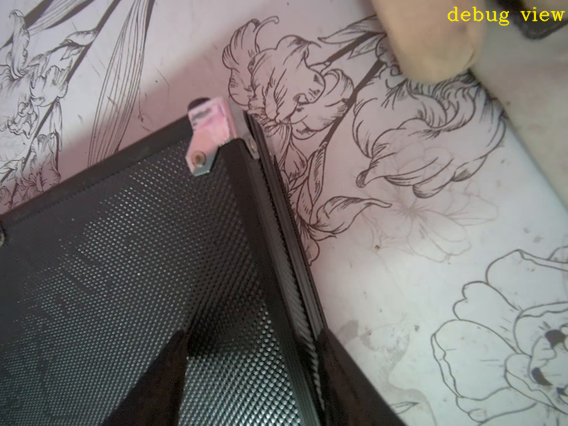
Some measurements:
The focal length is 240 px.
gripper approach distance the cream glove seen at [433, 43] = 0.058m
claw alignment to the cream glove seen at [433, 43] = 0.077m to the right / 0.101m up
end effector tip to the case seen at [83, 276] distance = 0.085m
